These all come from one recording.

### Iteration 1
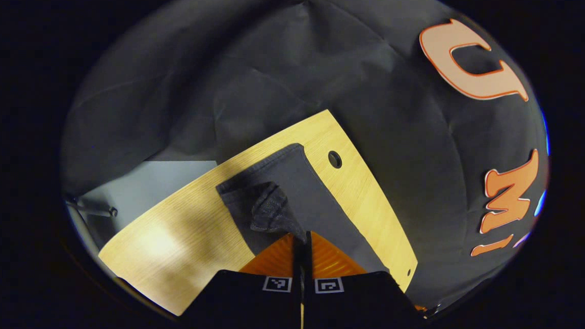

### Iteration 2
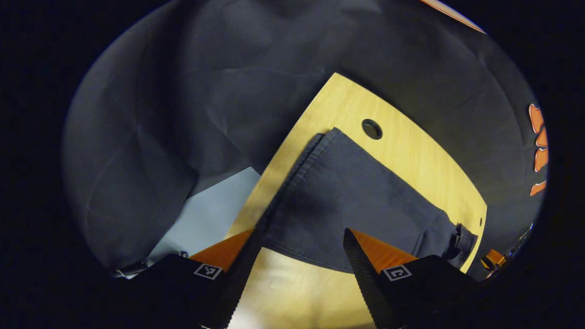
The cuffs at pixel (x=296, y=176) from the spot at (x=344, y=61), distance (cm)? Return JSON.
{"result_cm": 35.3}

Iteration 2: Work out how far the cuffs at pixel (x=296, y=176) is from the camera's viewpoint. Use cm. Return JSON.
{"result_cm": 22.8}

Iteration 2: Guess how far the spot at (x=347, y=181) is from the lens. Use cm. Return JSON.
{"result_cm": 24.4}

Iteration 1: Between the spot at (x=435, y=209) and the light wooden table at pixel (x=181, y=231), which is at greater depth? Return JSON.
{"result": "spot at (x=435, y=209)"}

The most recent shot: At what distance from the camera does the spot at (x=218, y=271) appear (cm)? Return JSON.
{"result_cm": 6.4}

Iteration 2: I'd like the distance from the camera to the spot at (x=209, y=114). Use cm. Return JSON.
{"result_cm": 52.1}

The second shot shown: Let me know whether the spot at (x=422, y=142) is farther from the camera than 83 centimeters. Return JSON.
{"result": false}

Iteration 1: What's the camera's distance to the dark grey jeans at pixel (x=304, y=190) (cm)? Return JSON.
{"result_cm": 36.5}

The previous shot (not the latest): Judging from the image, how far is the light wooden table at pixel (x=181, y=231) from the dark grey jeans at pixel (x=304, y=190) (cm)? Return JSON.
{"result_cm": 27.0}

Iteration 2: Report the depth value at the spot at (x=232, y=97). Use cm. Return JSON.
{"result_cm": 48.6}

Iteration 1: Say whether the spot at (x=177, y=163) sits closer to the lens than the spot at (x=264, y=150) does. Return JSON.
{"result": false}

